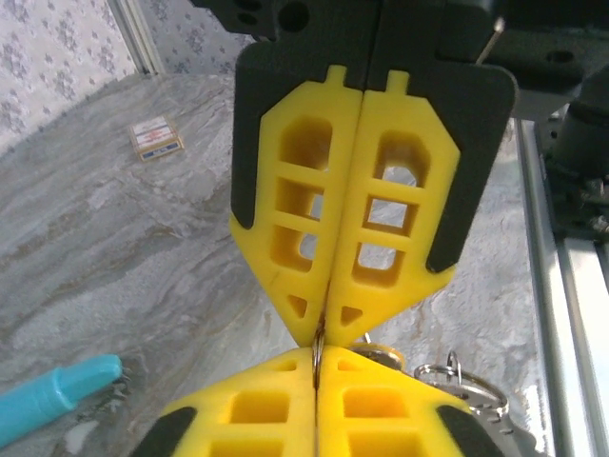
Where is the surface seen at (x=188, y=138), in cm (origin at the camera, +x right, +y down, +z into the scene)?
(-17.2, -12.9, 53.1)

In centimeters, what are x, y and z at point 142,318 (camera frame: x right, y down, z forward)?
(-14.3, 7.6, 31.7)

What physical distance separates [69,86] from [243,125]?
766 mm

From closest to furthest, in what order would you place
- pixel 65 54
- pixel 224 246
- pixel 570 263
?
pixel 570 263 < pixel 224 246 < pixel 65 54

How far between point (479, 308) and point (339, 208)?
0.817 ft

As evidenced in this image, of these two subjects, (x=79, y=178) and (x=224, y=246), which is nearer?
(x=224, y=246)

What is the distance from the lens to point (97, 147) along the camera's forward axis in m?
0.549

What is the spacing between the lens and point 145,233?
1.295ft

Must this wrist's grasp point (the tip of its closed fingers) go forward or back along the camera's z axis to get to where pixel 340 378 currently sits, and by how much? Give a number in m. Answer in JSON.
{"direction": "back", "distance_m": 0.020}

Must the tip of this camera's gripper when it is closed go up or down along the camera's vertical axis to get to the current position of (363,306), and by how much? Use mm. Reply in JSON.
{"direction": "up", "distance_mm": 17}

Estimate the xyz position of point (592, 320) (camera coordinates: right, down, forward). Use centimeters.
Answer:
(20.6, 6.6, 26.9)

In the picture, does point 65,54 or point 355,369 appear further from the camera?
point 65,54

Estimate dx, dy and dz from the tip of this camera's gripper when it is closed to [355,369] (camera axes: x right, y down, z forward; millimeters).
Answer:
(8, -5, -14)

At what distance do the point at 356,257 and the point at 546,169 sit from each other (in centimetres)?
38.1

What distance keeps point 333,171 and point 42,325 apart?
14.10 inches

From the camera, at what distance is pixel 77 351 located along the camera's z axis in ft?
0.987

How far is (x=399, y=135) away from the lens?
74 mm

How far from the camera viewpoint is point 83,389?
25.8cm

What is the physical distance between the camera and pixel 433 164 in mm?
73

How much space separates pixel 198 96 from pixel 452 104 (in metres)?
0.636

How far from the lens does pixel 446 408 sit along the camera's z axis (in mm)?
62

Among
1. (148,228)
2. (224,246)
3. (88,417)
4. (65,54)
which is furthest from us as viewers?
(65,54)

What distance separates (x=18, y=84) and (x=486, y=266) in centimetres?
72.3

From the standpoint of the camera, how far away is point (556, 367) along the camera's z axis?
24.8cm

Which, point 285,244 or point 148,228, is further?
point 148,228

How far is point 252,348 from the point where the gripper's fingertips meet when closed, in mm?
205

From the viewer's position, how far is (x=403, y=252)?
0.266 feet
